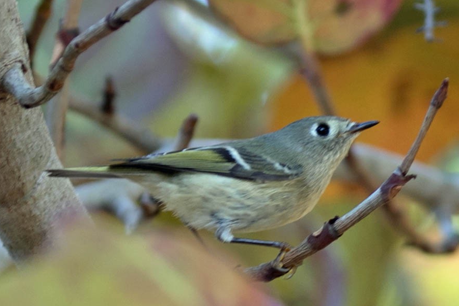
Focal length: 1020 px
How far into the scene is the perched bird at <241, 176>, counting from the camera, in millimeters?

~306 millimeters

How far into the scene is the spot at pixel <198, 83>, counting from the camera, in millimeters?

~402 millimeters

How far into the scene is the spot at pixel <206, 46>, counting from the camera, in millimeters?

~412 millimeters

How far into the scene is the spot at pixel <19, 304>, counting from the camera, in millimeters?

~157 millimeters

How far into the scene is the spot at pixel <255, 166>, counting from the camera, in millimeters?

~311 millimeters

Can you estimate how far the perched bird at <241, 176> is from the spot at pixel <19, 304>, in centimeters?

~15.4 centimeters

